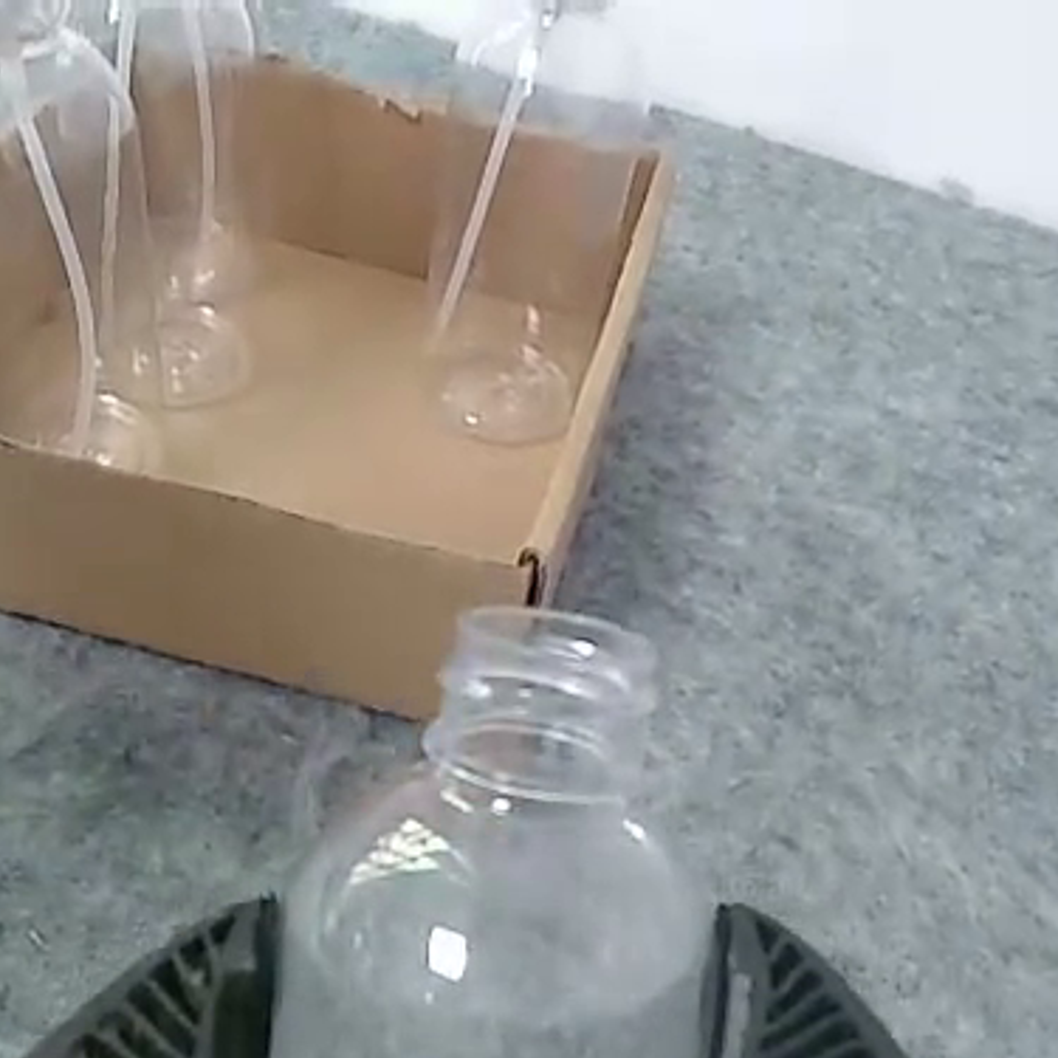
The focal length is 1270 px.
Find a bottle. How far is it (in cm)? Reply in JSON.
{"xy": [444, 986], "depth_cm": 11.9}
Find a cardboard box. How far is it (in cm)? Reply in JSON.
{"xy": [311, 537], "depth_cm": 24.3}
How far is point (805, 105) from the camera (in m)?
0.424
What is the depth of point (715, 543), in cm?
30.8
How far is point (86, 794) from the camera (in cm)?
25.1
